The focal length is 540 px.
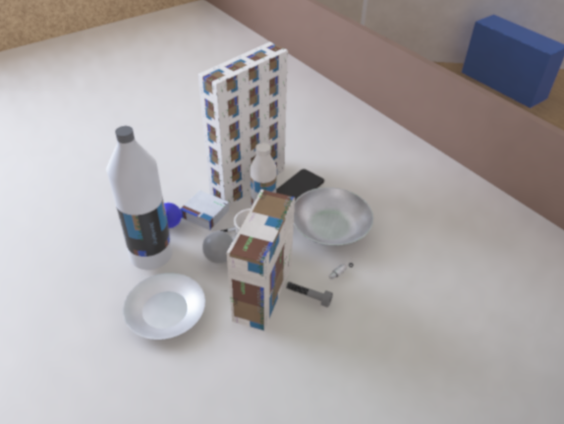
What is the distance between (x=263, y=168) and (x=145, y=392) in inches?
19.04

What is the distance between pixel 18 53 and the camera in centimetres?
174.0

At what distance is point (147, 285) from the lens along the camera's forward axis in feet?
3.45

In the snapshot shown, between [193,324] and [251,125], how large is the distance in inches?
17.06

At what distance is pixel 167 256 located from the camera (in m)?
1.11

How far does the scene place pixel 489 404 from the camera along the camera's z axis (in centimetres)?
89.9

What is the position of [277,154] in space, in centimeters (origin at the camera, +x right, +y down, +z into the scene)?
(-1.1, -13.6, 127.9)

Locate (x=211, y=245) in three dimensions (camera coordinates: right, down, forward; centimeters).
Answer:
(-13.9, 6.6, 107.1)

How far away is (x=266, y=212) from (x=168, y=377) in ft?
1.08

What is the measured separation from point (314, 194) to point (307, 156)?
18.1 cm

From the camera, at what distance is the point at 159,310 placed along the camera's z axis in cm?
102.3

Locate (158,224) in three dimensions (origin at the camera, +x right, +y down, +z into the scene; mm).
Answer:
(-236, 24, 1034)

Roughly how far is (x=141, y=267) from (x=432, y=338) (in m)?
0.58

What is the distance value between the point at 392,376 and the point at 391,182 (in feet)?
1.72

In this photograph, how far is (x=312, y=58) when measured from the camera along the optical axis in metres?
1.68

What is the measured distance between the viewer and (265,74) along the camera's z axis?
3.612 ft

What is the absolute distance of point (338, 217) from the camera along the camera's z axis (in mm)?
1213

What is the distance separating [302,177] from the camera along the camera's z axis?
1.31m
